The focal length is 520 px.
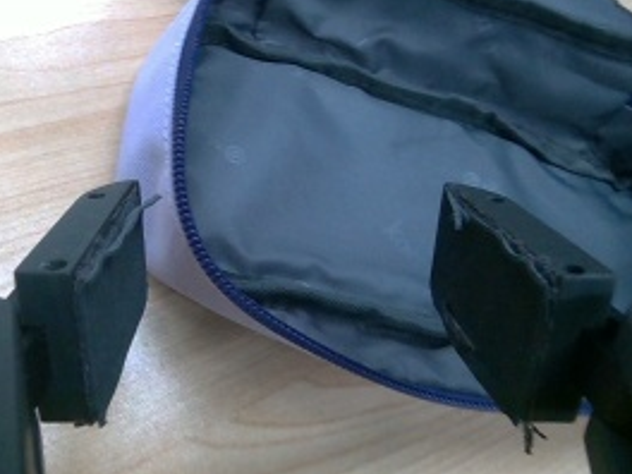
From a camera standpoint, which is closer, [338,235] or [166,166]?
[166,166]

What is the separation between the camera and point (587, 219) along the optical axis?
21.7cm

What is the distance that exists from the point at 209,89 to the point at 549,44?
5.25 inches

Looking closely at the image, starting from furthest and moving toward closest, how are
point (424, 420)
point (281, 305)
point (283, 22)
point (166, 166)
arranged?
point (283, 22)
point (424, 420)
point (281, 305)
point (166, 166)

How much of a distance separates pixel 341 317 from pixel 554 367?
0.070m

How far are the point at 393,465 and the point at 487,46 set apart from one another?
0.155 metres

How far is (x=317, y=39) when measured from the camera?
0.193m

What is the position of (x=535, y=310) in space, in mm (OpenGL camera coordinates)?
(32, -11, -80)

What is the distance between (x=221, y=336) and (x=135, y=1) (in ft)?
0.415

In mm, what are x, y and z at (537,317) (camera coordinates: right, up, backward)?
(32, -12, -80)

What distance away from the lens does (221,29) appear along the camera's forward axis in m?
0.174

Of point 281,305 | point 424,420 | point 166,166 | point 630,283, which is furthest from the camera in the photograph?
point 630,283

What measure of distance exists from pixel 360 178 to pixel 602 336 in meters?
0.108

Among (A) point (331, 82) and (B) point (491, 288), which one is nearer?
(B) point (491, 288)

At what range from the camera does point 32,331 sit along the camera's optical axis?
70mm

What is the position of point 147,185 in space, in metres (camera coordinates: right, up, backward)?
(-0.040, 0.012, -0.119)

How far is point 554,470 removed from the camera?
172 millimetres

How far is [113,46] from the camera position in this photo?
170 mm

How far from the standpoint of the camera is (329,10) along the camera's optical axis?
0.190 meters

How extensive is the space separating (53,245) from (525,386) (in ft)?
0.247

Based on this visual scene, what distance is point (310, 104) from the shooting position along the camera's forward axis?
0.596 feet

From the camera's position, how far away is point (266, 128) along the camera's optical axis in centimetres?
16.9

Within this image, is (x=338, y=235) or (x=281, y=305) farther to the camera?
(x=338, y=235)
